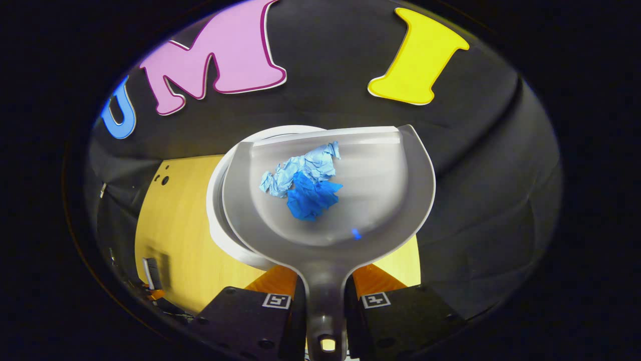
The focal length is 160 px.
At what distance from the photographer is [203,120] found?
11.17 inches

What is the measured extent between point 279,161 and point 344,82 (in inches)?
7.21

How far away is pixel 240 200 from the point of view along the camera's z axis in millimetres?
154

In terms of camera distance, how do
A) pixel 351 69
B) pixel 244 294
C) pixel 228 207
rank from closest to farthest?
pixel 244 294 → pixel 228 207 → pixel 351 69

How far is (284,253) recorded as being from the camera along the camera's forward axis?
0.125m

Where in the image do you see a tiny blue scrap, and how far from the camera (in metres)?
(356,233), 0.147 metres

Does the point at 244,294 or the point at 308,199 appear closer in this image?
the point at 244,294

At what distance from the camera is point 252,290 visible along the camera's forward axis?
0.073m

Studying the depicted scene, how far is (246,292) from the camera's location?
6.4 centimetres

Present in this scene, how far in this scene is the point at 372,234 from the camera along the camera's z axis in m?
0.140

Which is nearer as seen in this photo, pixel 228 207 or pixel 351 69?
pixel 228 207

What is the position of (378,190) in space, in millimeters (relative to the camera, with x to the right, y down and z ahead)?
(59, 7, 159)

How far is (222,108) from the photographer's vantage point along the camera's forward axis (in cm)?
25.8

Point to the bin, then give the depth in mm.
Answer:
(218, 220), 152 mm

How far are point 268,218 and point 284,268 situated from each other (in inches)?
2.78

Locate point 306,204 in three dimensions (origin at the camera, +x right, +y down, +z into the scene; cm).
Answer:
(-1.5, 2.4, 16.4)

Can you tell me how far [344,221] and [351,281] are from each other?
0.244 ft

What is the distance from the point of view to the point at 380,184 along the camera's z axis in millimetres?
160

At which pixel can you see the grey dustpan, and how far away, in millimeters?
(380, 200), 155 millimeters

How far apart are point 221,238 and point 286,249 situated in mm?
81
